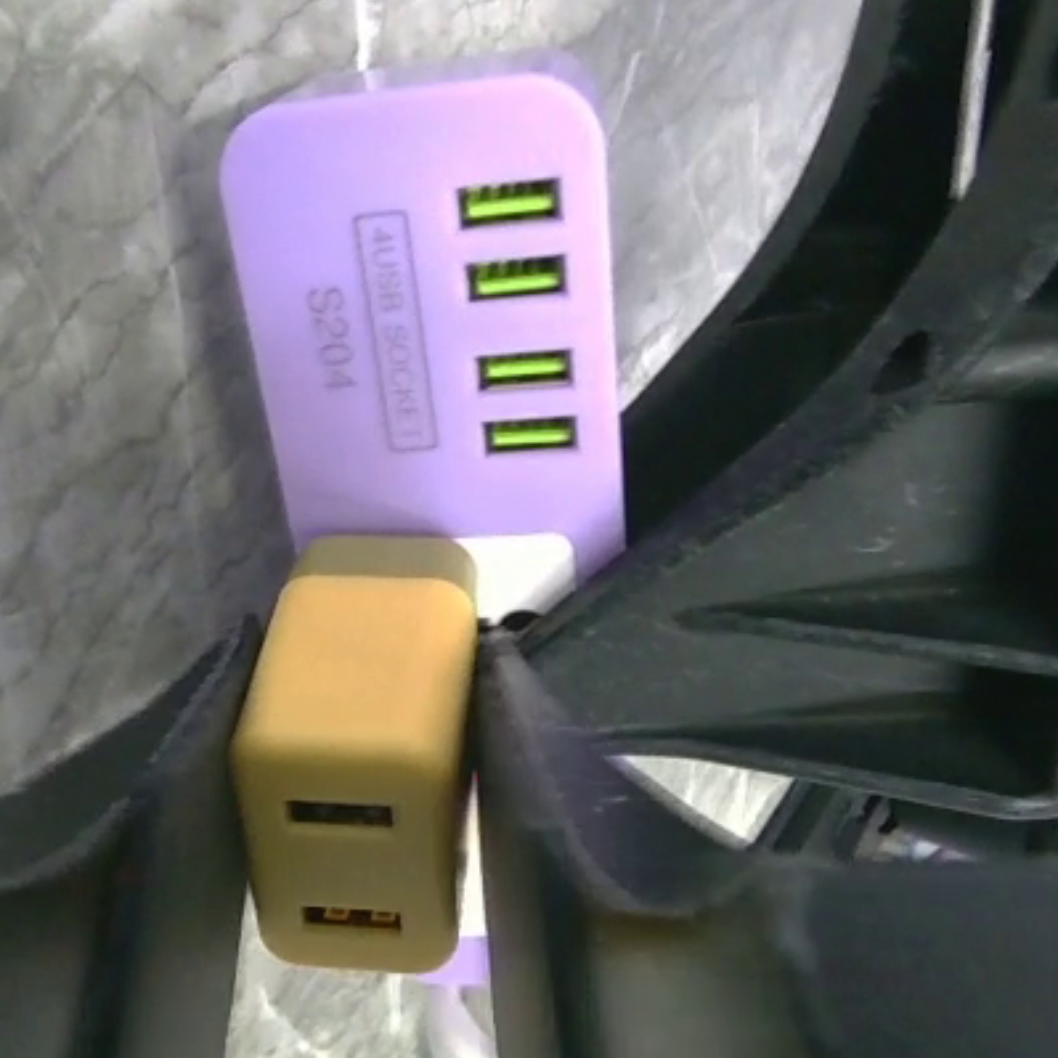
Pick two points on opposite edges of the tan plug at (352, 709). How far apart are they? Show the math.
Actual size: about 5.6 cm
Edges: (338, 967), (362, 541)
Size in pixels = sqrt((362 - 338)^2 + (967 - 541)^2) = 427 px
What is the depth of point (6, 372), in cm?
14.2
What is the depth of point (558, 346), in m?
0.134
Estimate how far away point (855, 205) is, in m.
0.156
